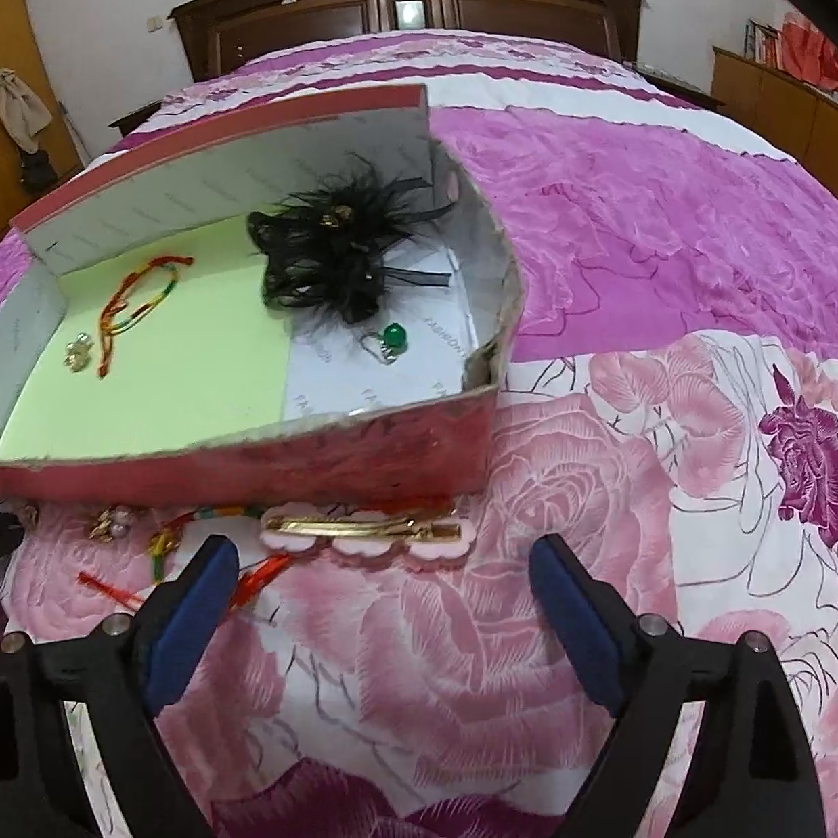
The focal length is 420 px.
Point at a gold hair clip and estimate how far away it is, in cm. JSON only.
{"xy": [322, 527], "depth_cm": 12.2}
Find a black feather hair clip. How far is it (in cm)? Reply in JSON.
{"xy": [326, 244], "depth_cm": 15.6}
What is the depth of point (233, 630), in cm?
11.1
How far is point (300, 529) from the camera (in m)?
0.12
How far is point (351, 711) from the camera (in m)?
0.09
